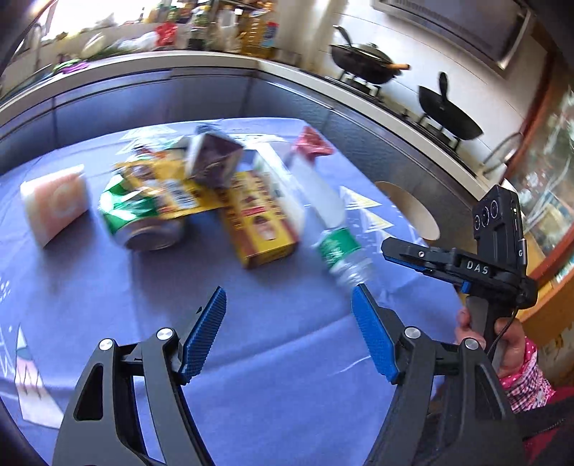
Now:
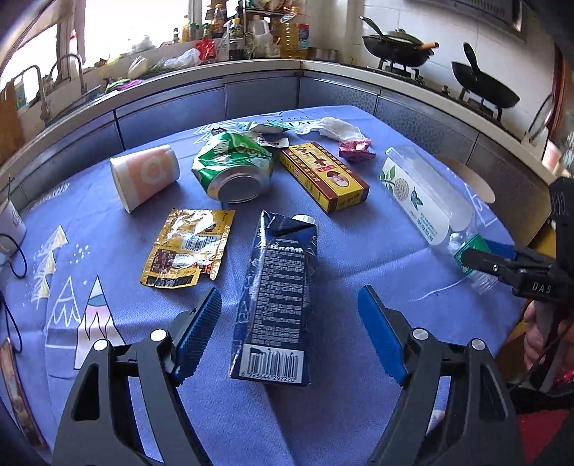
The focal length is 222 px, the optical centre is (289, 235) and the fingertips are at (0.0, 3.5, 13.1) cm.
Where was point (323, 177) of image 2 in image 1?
[247, 225]
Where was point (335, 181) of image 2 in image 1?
[260, 232]
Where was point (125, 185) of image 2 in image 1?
[33, 218]
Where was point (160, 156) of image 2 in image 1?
[70, 183]
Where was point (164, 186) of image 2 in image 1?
[76, 216]
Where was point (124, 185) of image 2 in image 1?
[32, 217]
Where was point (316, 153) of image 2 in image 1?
[249, 187]
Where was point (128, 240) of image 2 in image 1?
[44, 284]
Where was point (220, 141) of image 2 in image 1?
[135, 170]
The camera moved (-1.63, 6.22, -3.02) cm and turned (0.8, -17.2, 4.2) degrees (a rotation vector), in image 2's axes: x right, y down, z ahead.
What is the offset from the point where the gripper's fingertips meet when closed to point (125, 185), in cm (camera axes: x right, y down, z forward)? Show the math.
In image 1: (33, 218)
Lens distortion: too large to triangulate
Estimated depth ≈ 19.9 cm
Right of the camera ≈ -18.8 cm
Down from the camera ≈ -5.7 cm
From the fingertips = (right, down, depth) - fingertips = (-18.8, -5.7, 19.9) - (0.0, 3.5, 13.1) = (-18.8, -9.2, 6.8) cm
Between the fingers? no
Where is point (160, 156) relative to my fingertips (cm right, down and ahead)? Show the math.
In image 1: (70, 183)
Lens distortion: too large to triangulate
Estimated depth ≈ 23.2 cm
Right of the camera ≈ -16.2 cm
Down from the camera ≈ -10.0 cm
From the fingertips = (right, down, depth) - fingertips = (-16.2, -10.0, 23.2) - (0.0, 3.5, 13.1) = (-16.2, -13.5, 10.1) cm
Between the fingers? no
